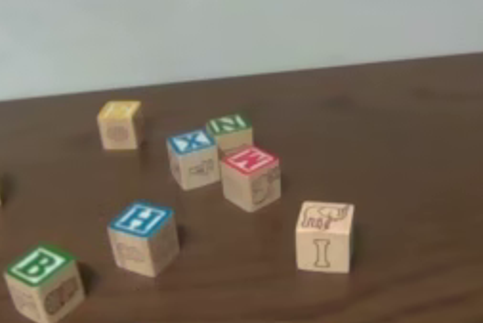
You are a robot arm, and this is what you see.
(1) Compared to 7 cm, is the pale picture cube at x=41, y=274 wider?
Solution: No.
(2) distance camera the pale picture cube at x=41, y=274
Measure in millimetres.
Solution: Roughly 338 mm.
